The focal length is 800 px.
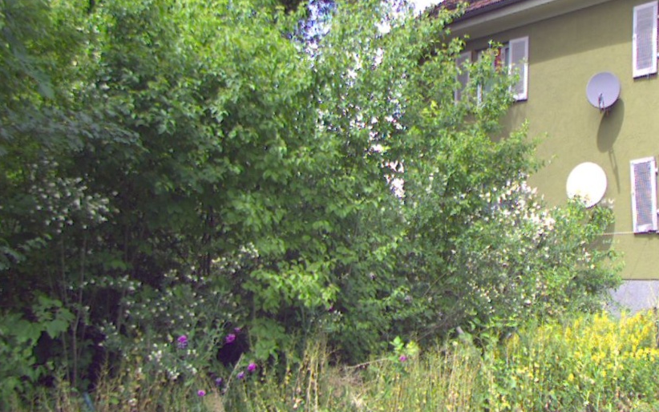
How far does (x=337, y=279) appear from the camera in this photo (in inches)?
290

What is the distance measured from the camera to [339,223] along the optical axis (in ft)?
24.0

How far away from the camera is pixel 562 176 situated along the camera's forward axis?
51.9ft

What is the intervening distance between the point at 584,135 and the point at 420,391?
10.3 m

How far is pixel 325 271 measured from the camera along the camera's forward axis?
22.5 feet

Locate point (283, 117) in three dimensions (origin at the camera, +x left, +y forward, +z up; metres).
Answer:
(0.38, 6.71, 0.70)

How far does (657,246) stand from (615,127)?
236 cm

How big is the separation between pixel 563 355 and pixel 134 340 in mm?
4294

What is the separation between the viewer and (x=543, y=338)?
7.58 m

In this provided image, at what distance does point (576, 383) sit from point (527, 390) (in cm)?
71

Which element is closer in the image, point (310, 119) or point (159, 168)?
point (159, 168)

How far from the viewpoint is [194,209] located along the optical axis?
6599 mm

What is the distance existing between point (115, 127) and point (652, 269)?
1132 centimetres

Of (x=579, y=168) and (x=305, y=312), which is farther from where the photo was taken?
(x=579, y=168)

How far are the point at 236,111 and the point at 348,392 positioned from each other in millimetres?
2609

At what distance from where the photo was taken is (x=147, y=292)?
6.54 meters

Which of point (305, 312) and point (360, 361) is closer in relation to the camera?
point (305, 312)

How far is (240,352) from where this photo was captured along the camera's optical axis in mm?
6967

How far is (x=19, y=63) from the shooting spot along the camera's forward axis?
5416 mm

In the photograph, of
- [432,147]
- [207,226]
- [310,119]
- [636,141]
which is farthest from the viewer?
[636,141]

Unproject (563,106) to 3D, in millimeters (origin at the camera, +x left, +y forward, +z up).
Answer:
(-4648, 15953, 1897)

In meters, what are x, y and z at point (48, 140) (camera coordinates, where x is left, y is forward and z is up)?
(1.94, 5.59, 0.43)

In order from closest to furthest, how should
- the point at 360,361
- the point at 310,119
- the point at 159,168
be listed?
the point at 159,168 → the point at 310,119 → the point at 360,361
